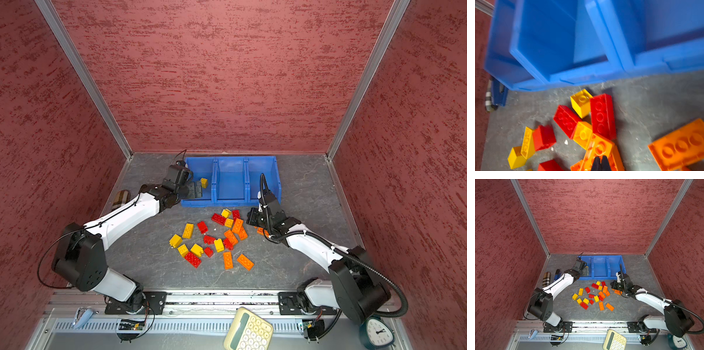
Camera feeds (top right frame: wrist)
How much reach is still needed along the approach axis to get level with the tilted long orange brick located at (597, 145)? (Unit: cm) About 5.9 centimeters.
